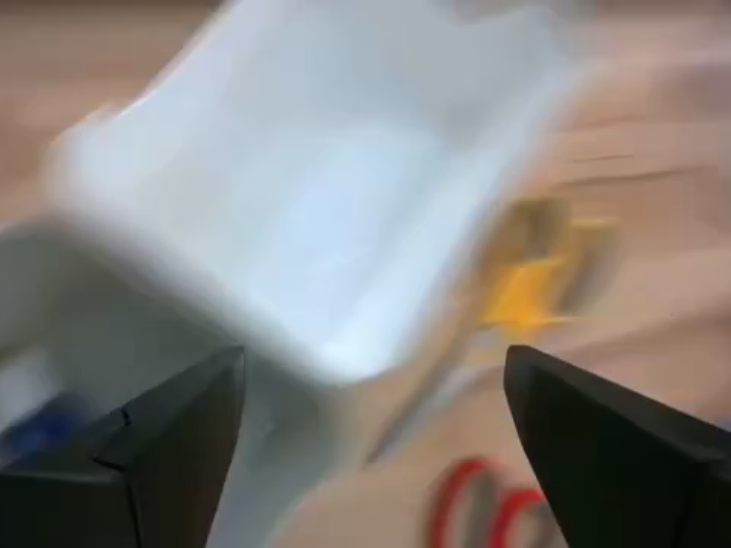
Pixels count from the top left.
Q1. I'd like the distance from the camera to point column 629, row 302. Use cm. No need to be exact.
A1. 32 centimetres

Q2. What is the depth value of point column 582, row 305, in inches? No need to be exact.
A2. 12 inches

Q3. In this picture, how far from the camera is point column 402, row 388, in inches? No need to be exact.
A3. 10 inches

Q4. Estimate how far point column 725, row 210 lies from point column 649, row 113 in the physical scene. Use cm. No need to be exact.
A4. 9 centimetres

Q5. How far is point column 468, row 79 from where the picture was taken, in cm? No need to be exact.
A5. 30 centimetres

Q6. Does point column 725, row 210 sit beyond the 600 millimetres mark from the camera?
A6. Nope

